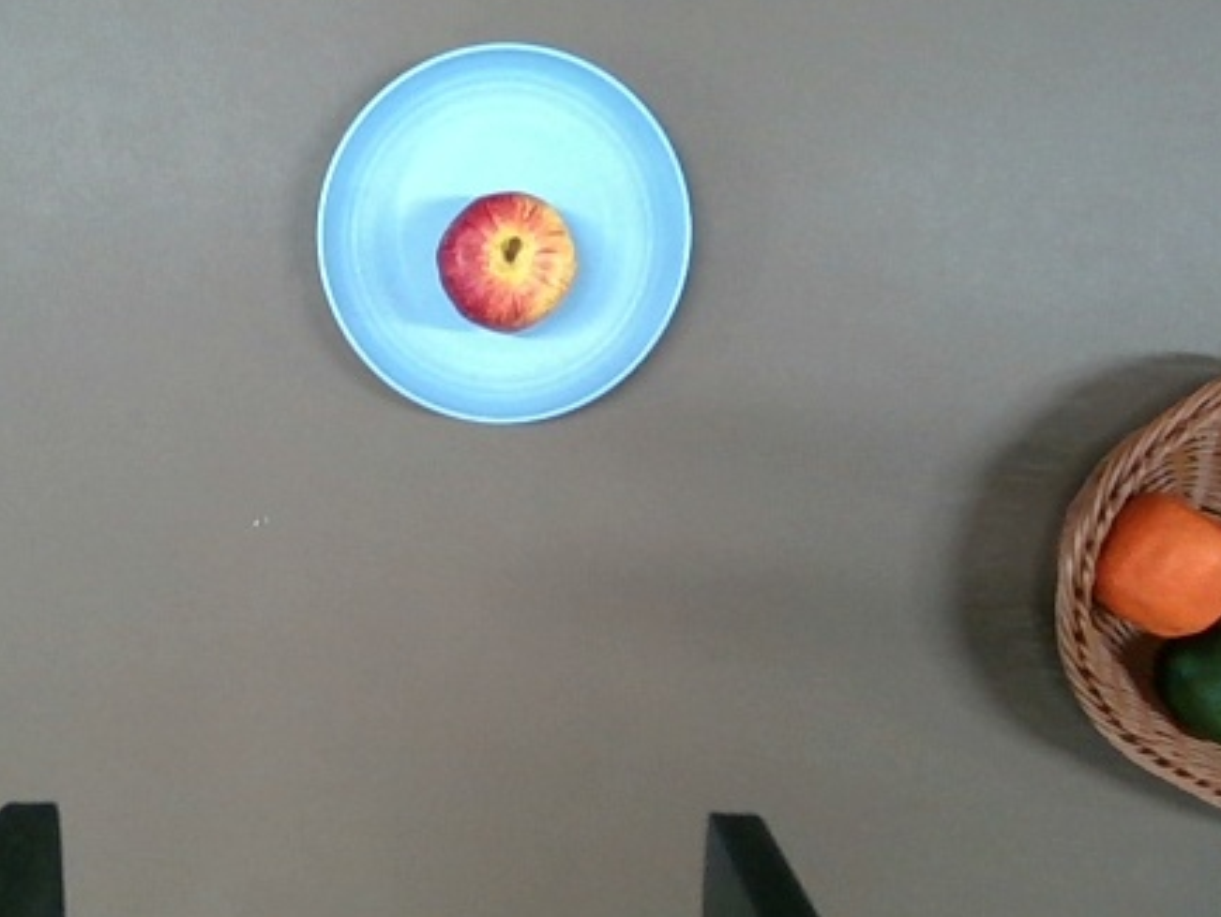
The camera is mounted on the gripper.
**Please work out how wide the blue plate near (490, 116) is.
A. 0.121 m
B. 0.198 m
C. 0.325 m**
B

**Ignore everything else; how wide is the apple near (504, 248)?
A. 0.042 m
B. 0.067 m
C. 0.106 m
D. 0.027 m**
B

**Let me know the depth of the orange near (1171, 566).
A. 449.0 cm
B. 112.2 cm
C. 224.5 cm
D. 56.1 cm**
D

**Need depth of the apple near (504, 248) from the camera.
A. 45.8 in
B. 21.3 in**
B

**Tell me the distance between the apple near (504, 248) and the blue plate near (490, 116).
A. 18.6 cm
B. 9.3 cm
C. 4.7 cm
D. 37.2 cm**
B

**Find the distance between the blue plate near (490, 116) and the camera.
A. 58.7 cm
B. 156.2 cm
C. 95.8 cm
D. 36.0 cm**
A

